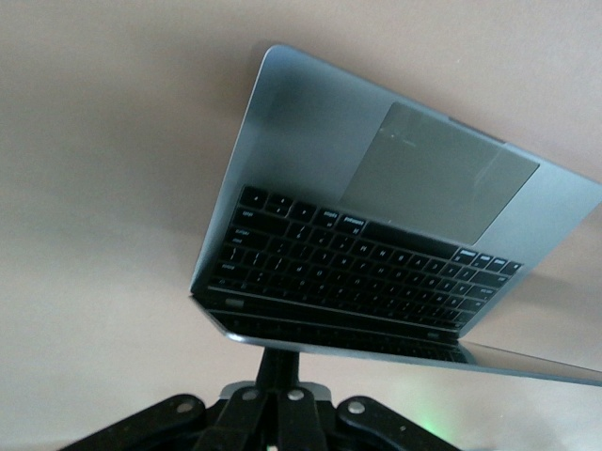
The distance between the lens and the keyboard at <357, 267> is 318 mm.
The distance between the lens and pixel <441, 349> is 326 mm.
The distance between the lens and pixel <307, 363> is 403 mm.
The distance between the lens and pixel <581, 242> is 343 mm.
